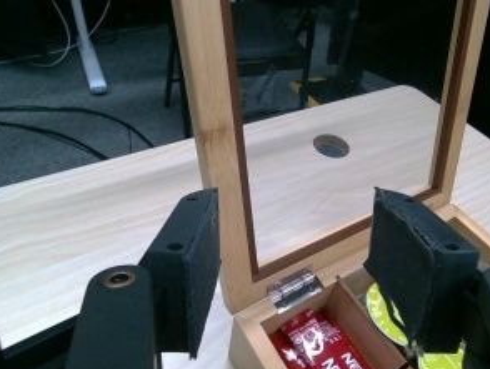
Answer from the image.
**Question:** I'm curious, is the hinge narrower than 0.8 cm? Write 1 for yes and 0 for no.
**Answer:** 0

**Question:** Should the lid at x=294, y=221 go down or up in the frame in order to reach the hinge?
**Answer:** down

